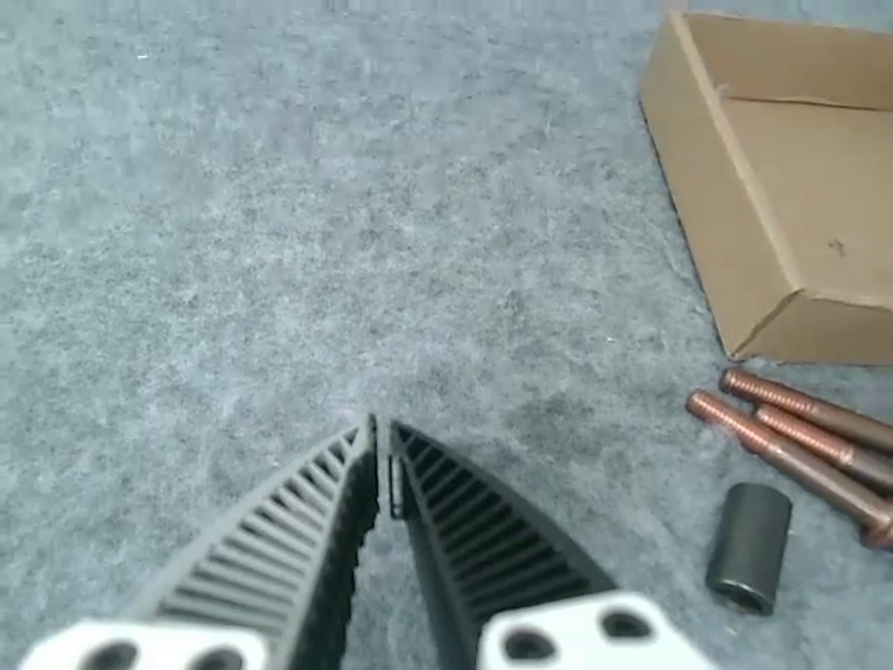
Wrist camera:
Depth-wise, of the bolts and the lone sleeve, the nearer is the lone sleeve.
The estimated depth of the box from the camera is 226 mm.
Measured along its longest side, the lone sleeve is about 34 mm.
